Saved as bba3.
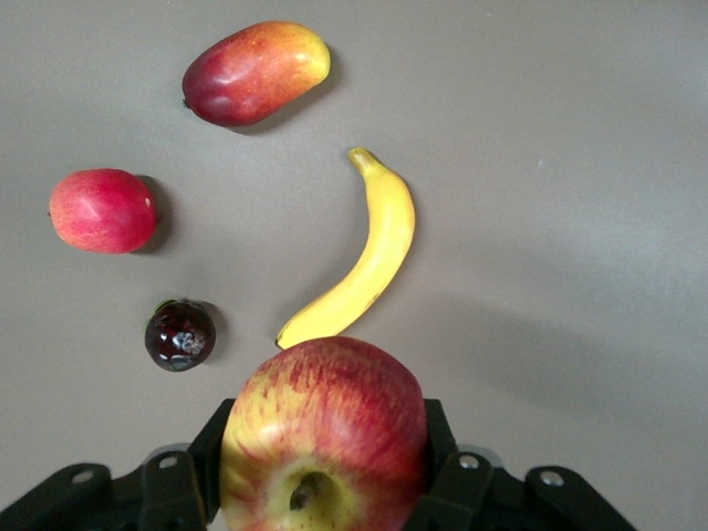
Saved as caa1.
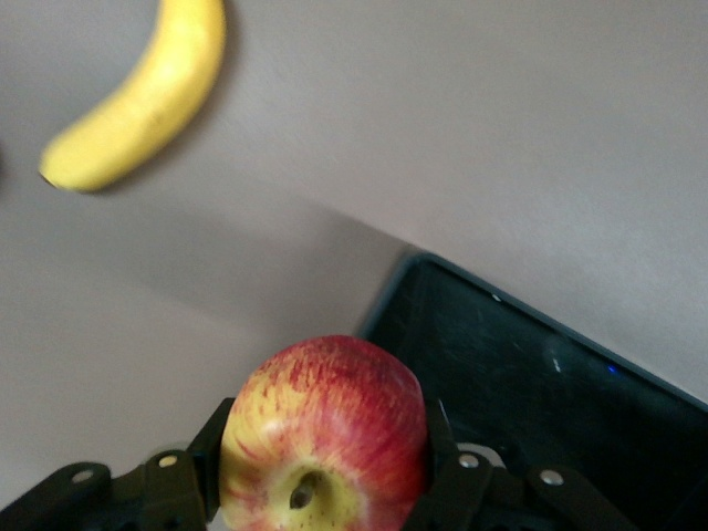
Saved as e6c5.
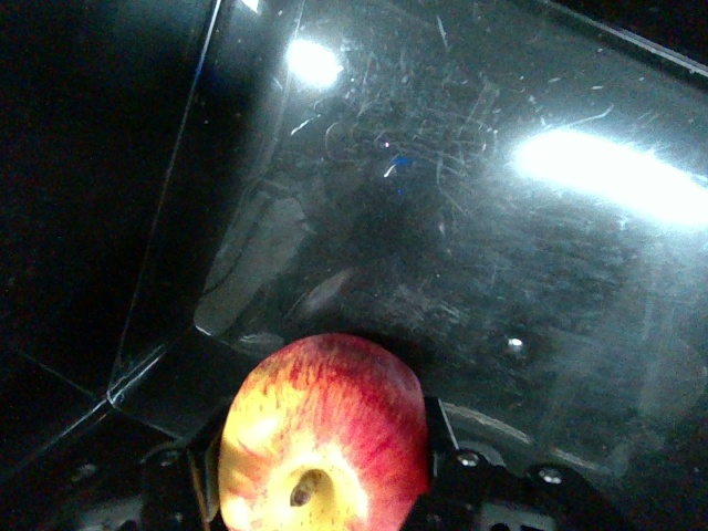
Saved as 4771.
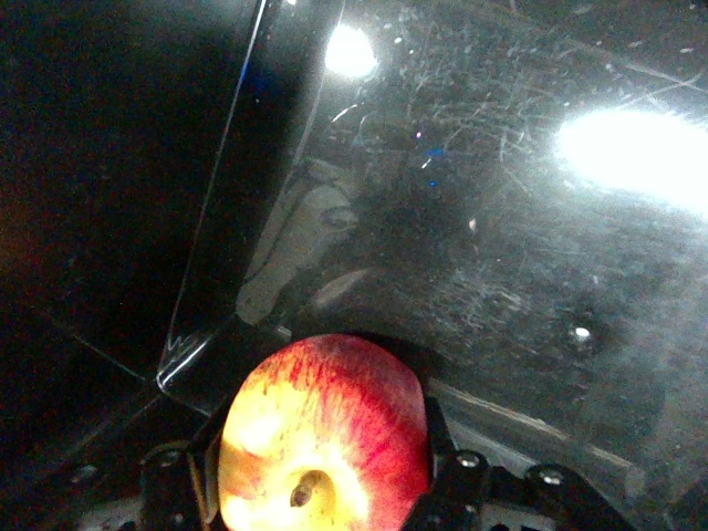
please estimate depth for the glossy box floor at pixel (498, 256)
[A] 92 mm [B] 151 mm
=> B
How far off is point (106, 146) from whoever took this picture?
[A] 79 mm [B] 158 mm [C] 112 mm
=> C
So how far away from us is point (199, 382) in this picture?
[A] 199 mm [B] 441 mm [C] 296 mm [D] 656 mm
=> A
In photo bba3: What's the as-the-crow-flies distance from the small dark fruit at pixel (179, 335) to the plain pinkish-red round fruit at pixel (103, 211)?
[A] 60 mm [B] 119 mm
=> B
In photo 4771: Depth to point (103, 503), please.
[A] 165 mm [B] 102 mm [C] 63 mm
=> B
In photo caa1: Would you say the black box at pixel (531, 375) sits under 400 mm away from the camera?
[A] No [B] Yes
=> B
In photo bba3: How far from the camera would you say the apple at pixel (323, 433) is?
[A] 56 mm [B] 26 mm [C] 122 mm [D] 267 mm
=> C
